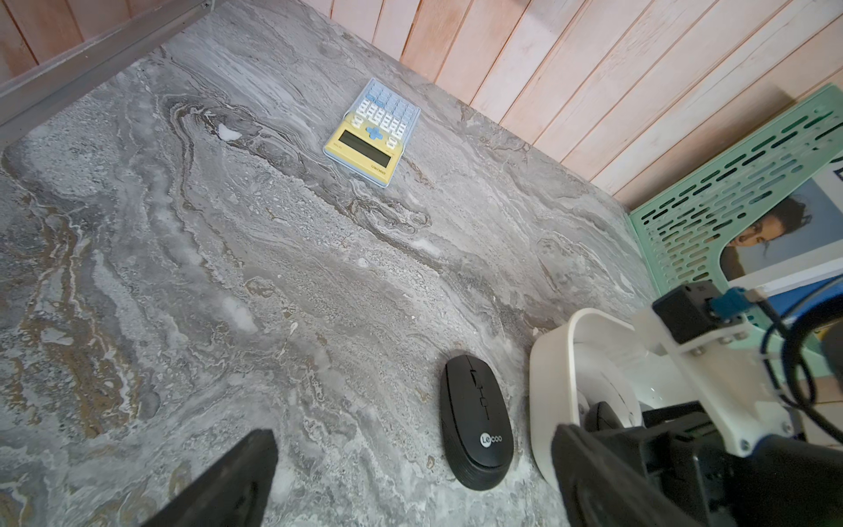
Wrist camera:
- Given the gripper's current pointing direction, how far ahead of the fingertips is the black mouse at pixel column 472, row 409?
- 10.4 cm
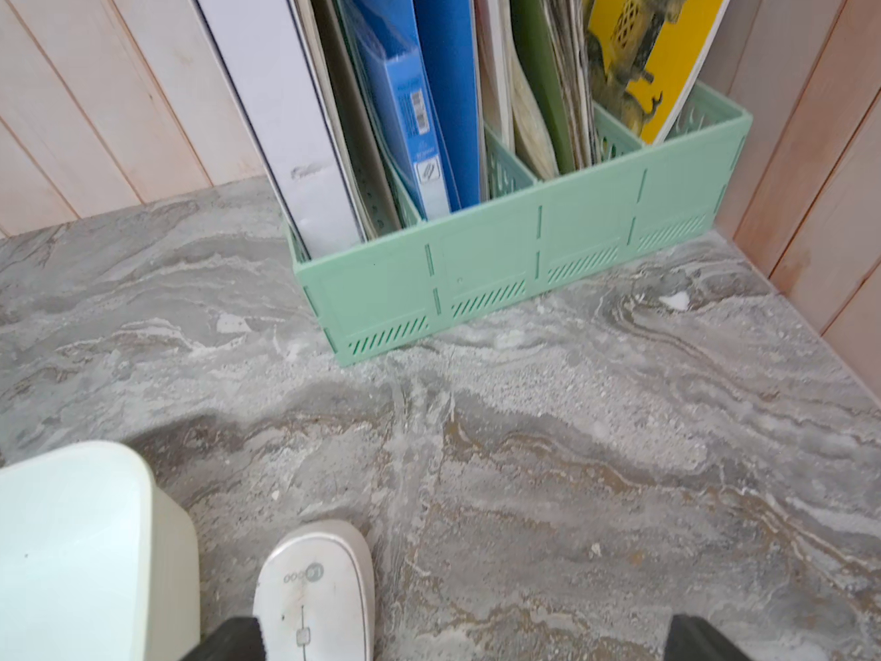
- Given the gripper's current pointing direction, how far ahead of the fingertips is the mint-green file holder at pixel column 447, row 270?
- 24.5 cm
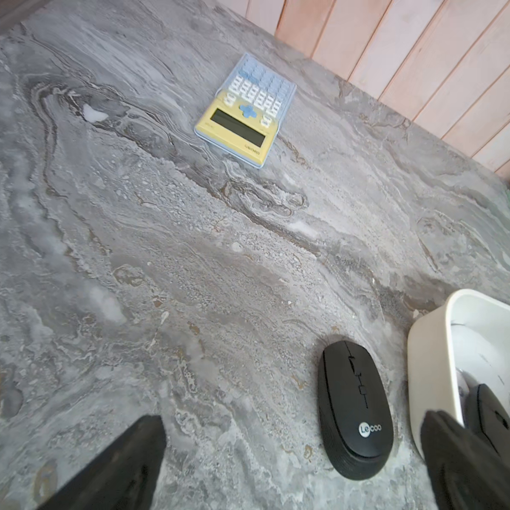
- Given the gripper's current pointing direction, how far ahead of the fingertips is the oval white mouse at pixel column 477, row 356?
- 17.0 cm
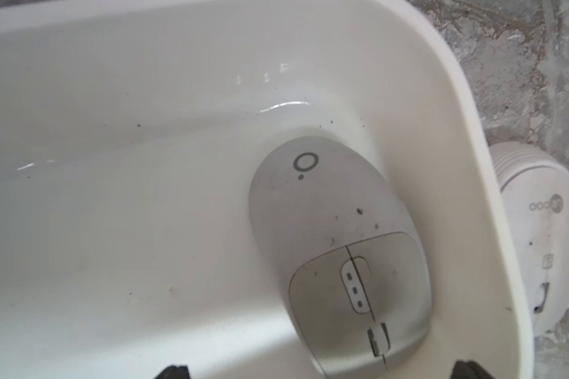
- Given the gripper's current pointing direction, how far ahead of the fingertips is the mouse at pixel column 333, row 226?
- 4.3 cm
